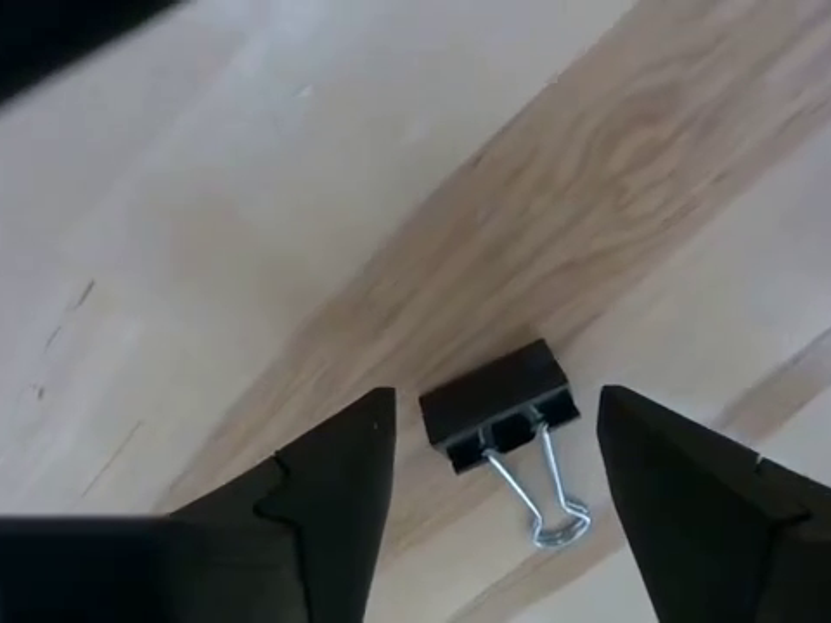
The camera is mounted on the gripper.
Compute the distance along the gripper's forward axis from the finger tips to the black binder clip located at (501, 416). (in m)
That'd be 0.010 m.
